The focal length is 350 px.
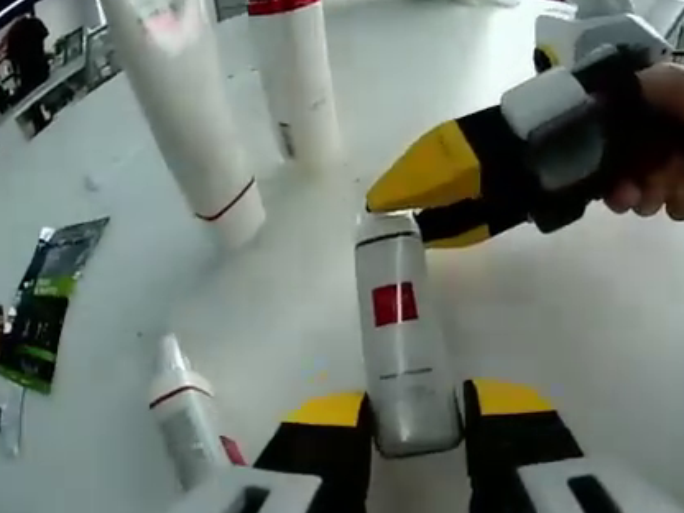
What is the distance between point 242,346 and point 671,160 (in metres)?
0.219

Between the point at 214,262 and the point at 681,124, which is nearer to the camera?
the point at 681,124

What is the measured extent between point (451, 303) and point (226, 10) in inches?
131.21

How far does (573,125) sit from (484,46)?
42.2 centimetres

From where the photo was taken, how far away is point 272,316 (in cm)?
17.7

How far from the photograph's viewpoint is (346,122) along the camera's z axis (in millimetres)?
289

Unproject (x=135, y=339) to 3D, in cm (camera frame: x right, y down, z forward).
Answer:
(-12.7, 5.1, 17.9)

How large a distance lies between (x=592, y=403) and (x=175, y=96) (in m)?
0.233

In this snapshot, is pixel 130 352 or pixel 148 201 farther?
pixel 148 201

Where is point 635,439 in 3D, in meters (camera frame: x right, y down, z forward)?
(0.124, 0.089, 0.098)

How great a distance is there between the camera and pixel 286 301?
0.181 m

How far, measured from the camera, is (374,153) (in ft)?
0.829

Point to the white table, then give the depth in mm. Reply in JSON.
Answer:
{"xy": [620, 324], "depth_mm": 134}

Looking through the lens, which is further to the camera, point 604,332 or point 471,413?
point 604,332

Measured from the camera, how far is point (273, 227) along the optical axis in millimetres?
218

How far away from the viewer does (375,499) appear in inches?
4.50

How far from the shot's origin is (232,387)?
155mm

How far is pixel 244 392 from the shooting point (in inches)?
6.01
